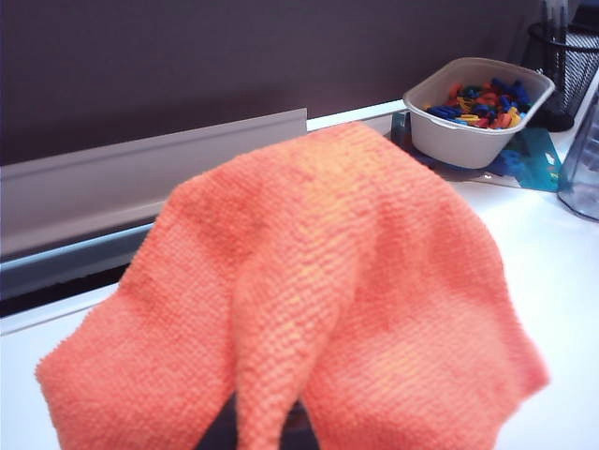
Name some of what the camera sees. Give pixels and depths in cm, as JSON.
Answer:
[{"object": "cloth", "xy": [318, 292], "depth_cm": 9.9}]

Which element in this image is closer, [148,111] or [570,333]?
[570,333]

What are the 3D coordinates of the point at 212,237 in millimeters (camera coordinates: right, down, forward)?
(-26, 3, 117)

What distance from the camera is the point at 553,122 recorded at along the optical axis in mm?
497

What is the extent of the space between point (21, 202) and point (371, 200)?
1.035 feet

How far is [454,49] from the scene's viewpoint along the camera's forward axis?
0.499 metres

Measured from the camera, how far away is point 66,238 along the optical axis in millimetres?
337

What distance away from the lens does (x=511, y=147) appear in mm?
442

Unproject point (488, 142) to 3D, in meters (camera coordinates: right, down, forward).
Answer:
(0.161, -0.075, 0.379)

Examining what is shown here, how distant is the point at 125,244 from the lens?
1.091ft

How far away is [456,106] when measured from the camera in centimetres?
46.1

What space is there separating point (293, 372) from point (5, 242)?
329 mm

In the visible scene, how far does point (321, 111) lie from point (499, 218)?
21.2 cm

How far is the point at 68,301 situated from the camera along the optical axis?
0.287 meters

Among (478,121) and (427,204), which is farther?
(478,121)

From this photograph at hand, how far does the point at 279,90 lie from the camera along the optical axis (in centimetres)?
41.9

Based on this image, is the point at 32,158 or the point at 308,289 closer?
the point at 308,289

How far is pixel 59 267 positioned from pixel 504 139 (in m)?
0.379
